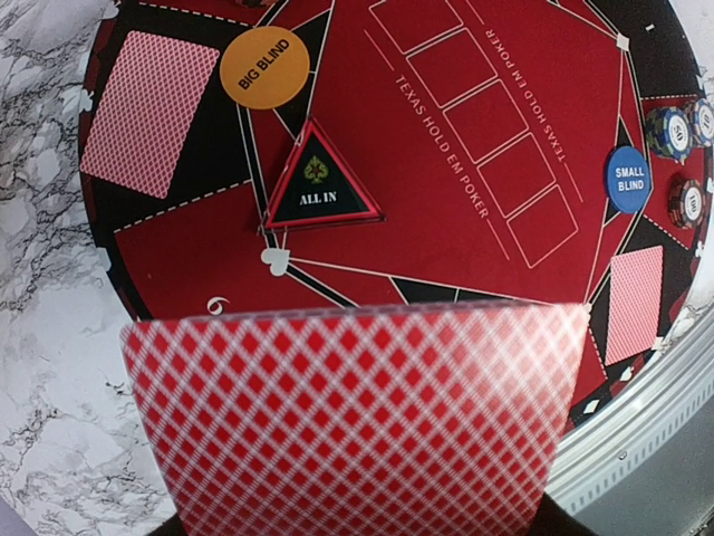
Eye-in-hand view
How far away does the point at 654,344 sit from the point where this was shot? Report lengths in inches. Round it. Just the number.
10
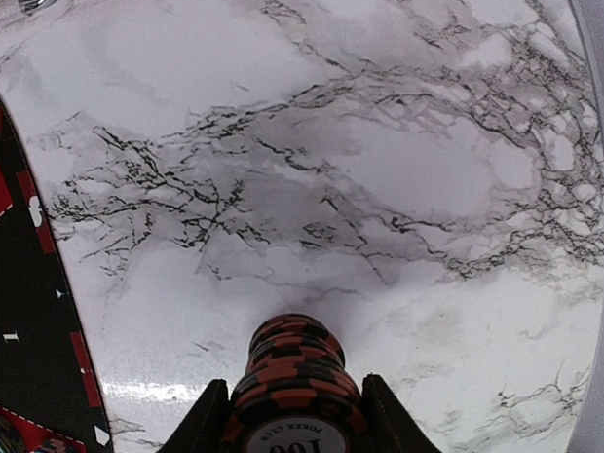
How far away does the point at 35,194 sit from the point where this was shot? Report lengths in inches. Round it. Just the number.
5
